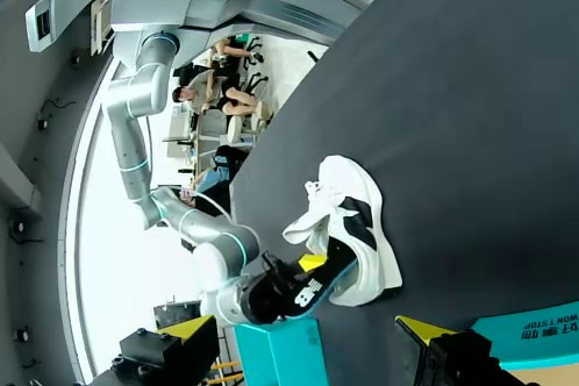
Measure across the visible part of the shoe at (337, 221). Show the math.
Physical size ≈ 23.5 cm
Edge pixels: (309, 183), (386, 288)
Size in the image = √((386 − 309)² + (288 − 183)²) = 130 px
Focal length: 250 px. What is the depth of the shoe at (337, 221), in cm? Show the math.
Distance = focal length × physical size / size in the image = 250 × 23.5 / 130 = 45.2 cm
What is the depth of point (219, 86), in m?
2.660
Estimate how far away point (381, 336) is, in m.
0.427
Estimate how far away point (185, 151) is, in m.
3.219
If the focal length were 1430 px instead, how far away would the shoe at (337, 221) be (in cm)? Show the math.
Distance = focal length × physical size / size in the image = 1430 × 23.5 / 130 = 258.5 cm
